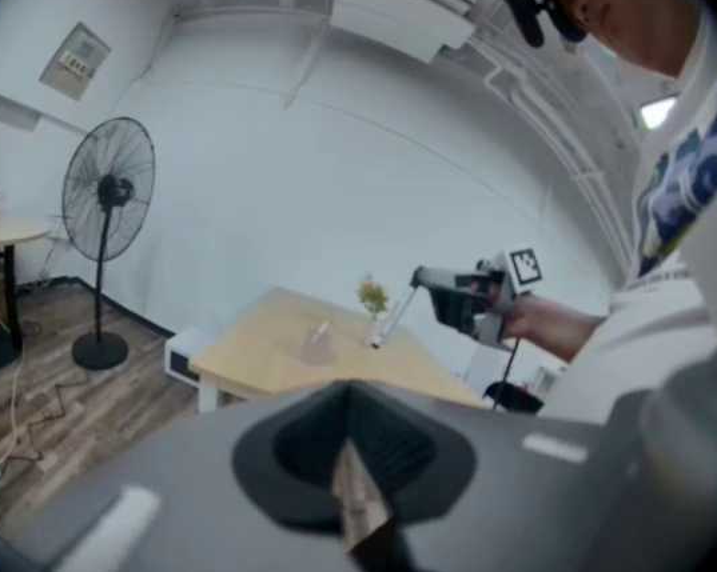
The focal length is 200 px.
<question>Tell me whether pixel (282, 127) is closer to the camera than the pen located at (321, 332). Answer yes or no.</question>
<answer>No</answer>
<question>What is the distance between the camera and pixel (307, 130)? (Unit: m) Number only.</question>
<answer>1.19</answer>
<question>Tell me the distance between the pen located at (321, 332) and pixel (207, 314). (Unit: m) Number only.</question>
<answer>1.21</answer>
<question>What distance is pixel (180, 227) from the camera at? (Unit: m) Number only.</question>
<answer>1.13</answer>
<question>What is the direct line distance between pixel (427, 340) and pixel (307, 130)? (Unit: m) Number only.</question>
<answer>1.87</answer>
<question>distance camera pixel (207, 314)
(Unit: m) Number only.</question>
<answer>1.27</answer>
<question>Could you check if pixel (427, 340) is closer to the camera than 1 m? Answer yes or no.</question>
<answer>No</answer>
